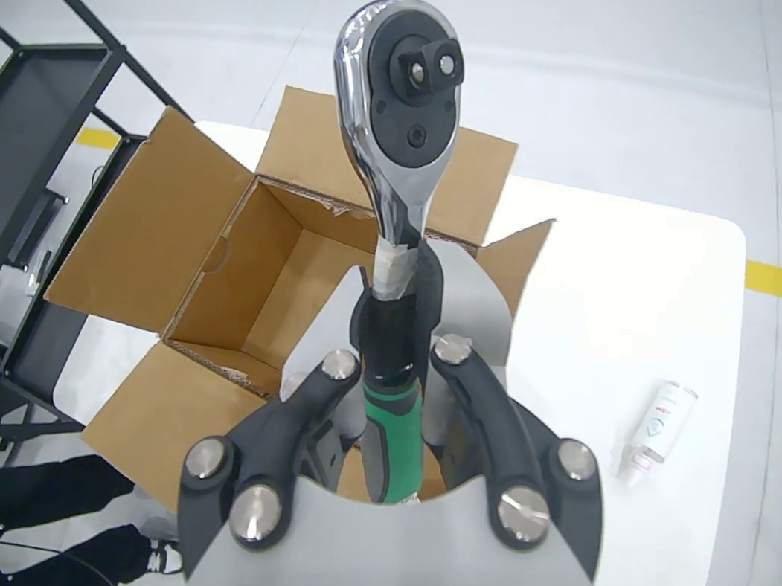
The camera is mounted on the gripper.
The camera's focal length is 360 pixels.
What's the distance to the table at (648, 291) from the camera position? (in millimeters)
Roughly 488 mm.
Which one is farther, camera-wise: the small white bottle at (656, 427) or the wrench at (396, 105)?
The small white bottle.
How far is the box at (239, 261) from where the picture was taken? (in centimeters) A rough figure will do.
Roughly 47 cm.
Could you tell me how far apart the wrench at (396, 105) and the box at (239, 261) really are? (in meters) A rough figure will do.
Roughly 0.43 m.
